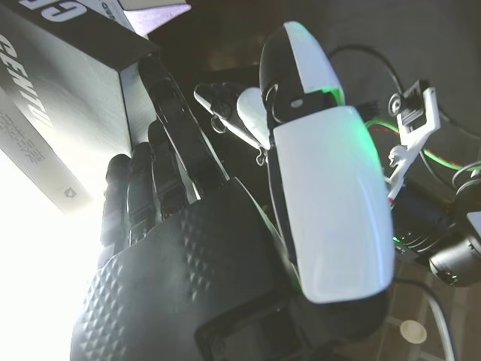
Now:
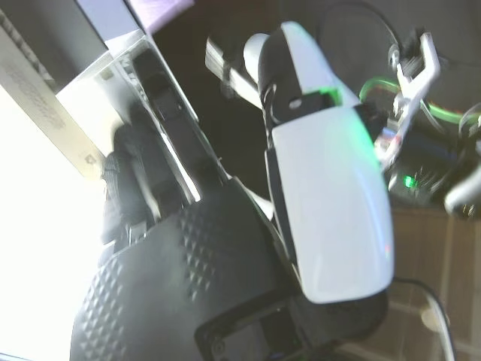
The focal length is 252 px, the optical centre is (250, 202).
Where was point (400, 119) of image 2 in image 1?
[394, 174]
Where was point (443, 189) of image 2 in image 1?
[429, 253]
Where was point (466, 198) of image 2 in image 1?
[451, 263]
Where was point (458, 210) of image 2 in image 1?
[440, 274]
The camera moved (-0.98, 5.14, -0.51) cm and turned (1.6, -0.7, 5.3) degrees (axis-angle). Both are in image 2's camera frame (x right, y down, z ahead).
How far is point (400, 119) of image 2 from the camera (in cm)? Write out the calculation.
In image 1: (394, 174)
Lens distortion: too large to triangulate
Estimated depth ≈ 24.6 cm
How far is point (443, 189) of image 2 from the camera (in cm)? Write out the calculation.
In image 1: (429, 253)
Lens distortion: too large to triangulate
Estimated depth ≈ 24.2 cm
